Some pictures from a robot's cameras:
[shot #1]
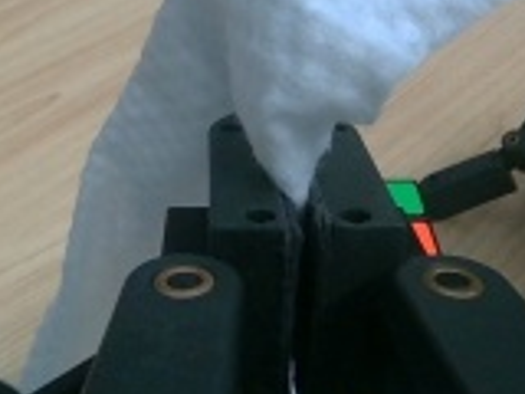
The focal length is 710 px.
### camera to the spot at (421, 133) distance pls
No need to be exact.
About 36 centimetres.

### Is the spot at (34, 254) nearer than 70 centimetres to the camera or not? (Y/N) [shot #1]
Y.

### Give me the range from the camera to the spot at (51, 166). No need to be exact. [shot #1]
About 31 centimetres.

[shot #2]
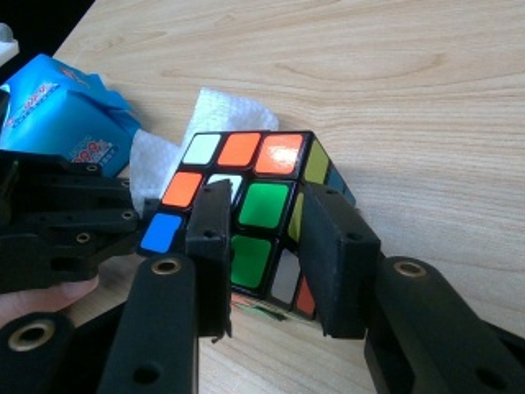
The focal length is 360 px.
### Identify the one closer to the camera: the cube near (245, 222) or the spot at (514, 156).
The cube near (245, 222).

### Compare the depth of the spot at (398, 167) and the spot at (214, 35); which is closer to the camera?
The spot at (398, 167).

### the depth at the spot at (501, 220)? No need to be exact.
About 14 centimetres.

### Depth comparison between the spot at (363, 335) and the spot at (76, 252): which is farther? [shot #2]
The spot at (76, 252).

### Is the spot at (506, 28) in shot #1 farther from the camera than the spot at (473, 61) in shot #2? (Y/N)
Y.

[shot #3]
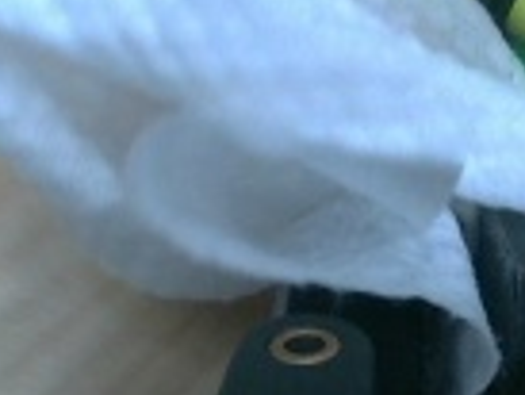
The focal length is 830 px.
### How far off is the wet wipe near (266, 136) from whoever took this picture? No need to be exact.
About 8 centimetres.

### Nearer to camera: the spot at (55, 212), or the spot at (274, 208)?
The spot at (274, 208).

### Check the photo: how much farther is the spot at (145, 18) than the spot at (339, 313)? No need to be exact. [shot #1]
About 30 centimetres.

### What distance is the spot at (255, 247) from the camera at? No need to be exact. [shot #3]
About 9 centimetres.

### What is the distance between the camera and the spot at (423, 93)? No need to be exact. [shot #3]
About 8 centimetres.

